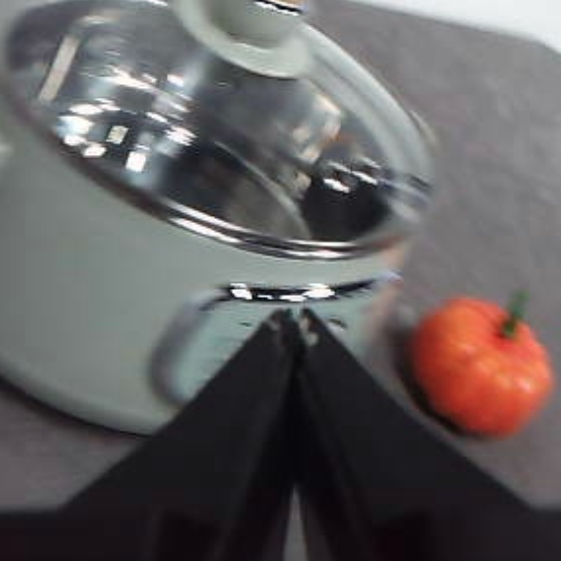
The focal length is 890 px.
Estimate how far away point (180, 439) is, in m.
0.091
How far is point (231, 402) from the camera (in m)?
0.099
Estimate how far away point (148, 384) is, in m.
0.381
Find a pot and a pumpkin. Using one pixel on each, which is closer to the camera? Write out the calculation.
Pot: at (121, 219), depth ≈ 34.5 cm
Pumpkin: at (481, 361), depth ≈ 51.5 cm
Compare the depths: 34.5 < 51.5
Closer to the camera: pot
